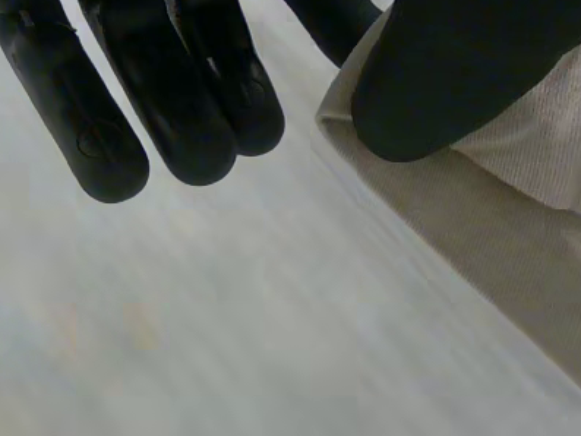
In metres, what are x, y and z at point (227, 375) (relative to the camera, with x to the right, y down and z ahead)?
(-0.058, 0.143, 0.528)

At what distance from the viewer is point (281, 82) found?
0.58 meters

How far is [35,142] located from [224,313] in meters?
0.24

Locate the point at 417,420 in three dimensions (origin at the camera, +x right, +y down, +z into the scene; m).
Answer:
(0.118, 0.188, 0.548)

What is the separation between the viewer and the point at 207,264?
0.54m

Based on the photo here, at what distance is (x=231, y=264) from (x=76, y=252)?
14.4 centimetres

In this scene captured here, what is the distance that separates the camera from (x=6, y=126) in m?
0.54

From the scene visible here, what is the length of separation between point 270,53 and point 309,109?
7.2 centimetres

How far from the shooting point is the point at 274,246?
0.56 m

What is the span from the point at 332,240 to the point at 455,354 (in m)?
0.16

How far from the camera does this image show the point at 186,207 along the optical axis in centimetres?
54.9

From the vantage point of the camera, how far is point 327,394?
1.769 ft

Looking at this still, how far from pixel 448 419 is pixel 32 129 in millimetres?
482

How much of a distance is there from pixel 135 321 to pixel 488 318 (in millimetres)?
339

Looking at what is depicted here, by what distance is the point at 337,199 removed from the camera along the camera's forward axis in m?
0.57

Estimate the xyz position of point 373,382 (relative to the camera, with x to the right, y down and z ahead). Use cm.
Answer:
(7.7, 15.3, 54.8)

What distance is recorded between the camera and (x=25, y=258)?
0.52 m

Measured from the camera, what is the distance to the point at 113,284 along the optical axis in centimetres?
52.7
